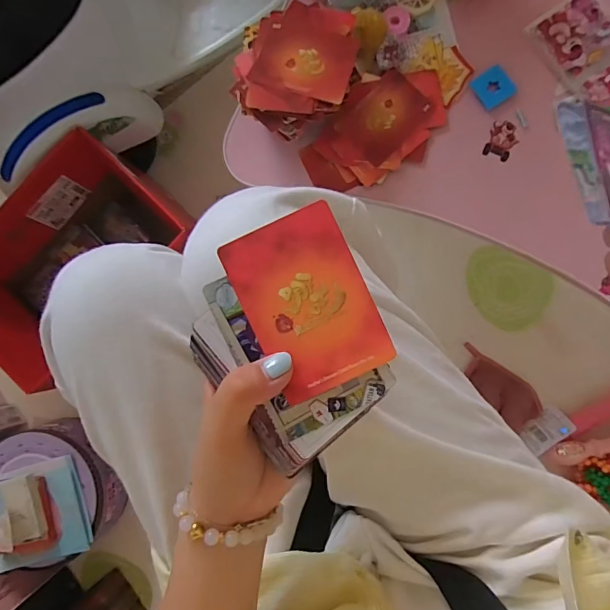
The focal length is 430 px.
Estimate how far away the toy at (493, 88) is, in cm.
43.2
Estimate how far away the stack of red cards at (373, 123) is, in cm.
43.4
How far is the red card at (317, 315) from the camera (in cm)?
20.9
